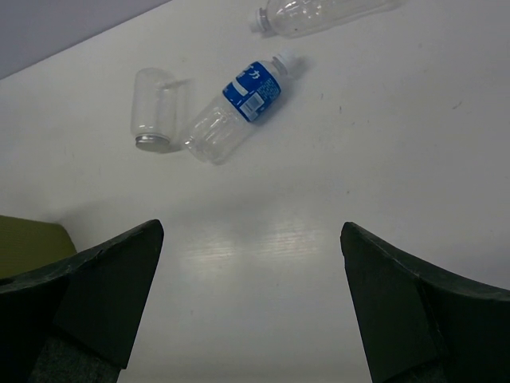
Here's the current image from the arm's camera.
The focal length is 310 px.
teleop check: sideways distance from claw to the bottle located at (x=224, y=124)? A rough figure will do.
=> left: 6 centimetres
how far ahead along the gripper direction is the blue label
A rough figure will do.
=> 30 centimetres
